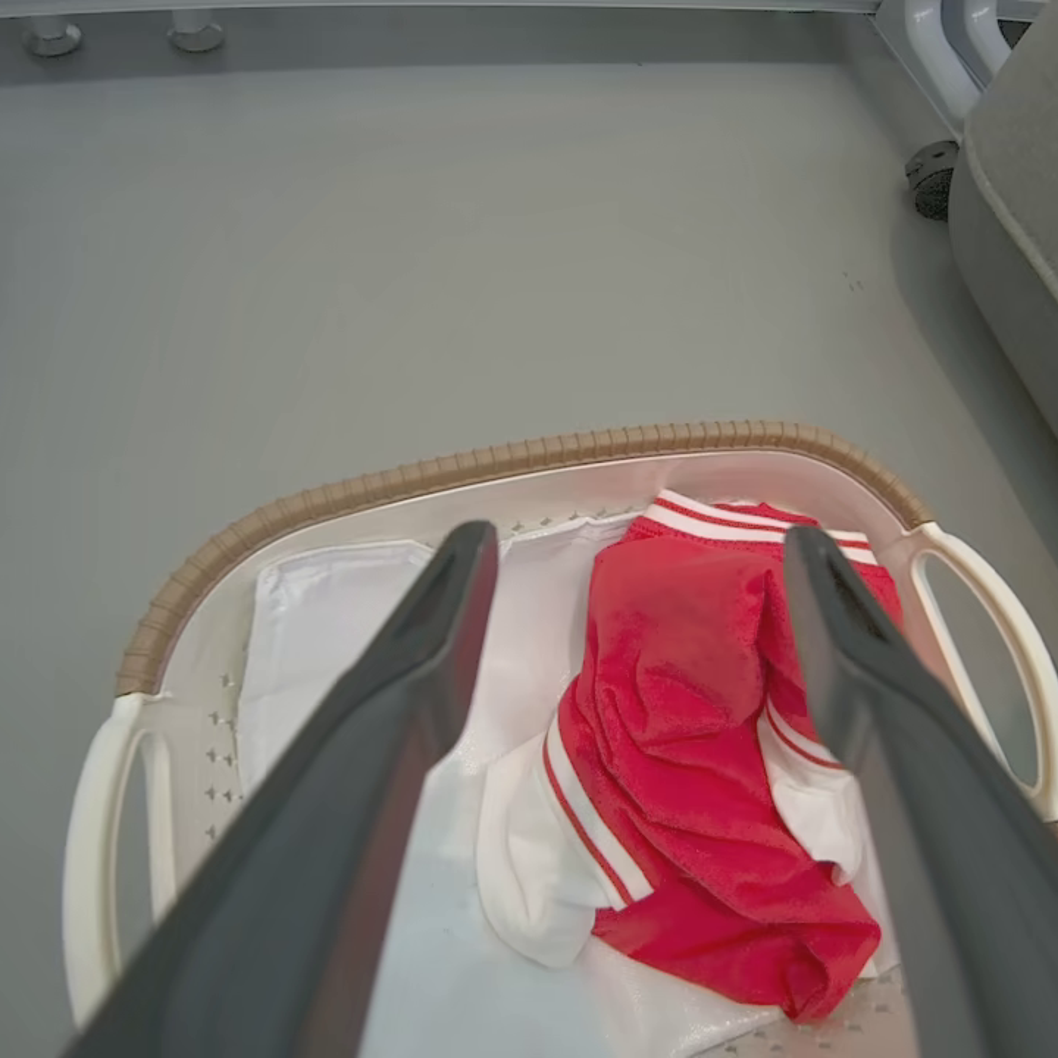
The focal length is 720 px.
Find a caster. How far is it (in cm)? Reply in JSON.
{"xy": [922, 159], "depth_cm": 59.1}
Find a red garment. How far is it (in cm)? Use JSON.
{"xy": [732, 913], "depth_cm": 26.7}
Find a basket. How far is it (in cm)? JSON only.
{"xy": [531, 482], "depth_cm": 27.8}
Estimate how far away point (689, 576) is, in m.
0.25
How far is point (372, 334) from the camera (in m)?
0.45
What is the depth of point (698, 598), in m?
0.24
